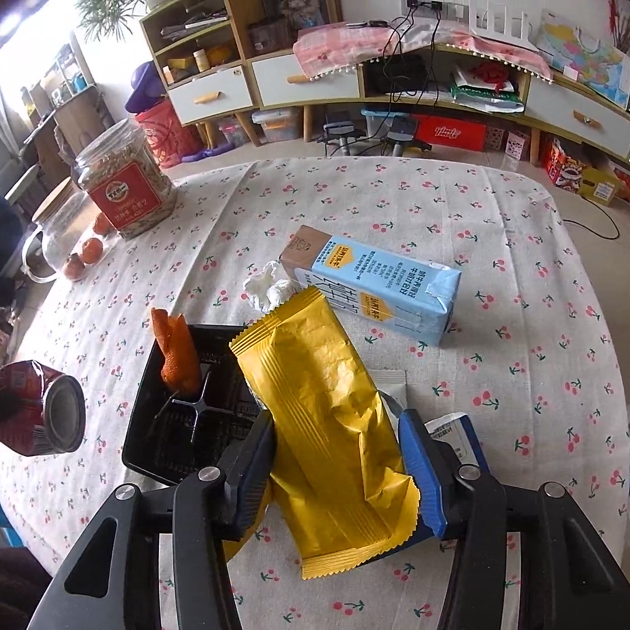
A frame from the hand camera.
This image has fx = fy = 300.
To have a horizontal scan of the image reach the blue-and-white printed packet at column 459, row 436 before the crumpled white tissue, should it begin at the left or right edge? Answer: Right
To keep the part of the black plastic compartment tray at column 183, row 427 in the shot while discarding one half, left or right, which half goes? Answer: Right
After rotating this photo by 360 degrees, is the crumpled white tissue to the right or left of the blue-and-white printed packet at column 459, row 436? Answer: Left
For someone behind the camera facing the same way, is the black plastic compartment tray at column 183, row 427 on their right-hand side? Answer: No
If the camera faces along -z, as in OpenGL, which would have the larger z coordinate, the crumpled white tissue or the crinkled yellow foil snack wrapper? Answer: The crinkled yellow foil snack wrapper
